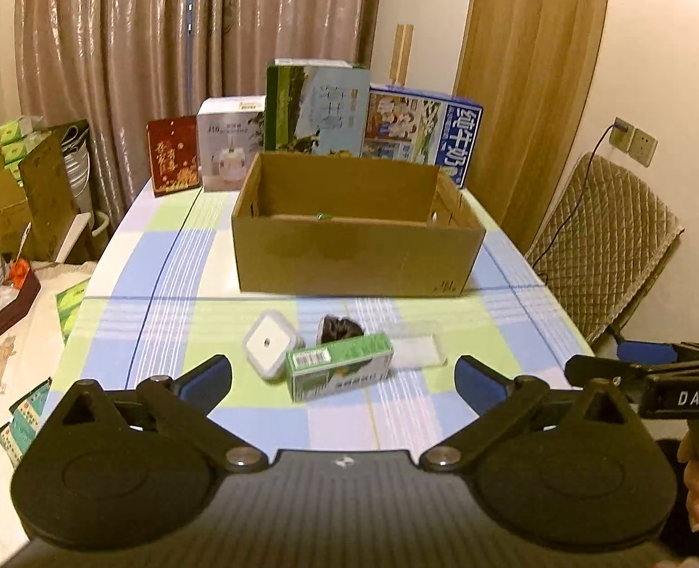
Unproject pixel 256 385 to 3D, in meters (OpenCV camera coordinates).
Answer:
(-0.107, 0.117, 0.370)

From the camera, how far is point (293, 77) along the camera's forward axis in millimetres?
544

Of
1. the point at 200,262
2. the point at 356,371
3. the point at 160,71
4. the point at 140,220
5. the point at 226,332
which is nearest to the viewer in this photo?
the point at 356,371

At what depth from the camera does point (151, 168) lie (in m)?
0.588

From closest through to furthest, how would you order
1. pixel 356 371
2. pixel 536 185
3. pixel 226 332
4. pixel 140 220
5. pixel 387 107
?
pixel 356 371 → pixel 226 332 → pixel 140 220 → pixel 387 107 → pixel 536 185

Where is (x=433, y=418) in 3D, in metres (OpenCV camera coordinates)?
(0.097, 0.154, 0.362)

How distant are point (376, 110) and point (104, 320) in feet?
2.126

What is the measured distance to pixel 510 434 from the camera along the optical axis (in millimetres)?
69

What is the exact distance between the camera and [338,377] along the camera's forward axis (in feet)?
1.162

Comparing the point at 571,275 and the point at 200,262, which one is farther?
the point at 571,275

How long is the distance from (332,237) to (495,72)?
696mm

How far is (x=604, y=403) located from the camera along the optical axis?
0.235 feet

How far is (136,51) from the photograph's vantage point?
1.021m

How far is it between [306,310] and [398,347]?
136mm

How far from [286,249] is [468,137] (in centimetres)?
55.5

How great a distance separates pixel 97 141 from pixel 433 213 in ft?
5.127

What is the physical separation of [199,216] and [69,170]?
1.056 meters

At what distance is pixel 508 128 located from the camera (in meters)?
0.824

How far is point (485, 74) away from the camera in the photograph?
70.6 centimetres

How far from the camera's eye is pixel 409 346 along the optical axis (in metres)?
0.441

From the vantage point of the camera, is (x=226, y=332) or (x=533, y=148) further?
(x=533, y=148)

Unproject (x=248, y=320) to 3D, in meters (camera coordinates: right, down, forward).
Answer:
(-0.135, 0.049, 0.442)

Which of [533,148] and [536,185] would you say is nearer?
[533,148]
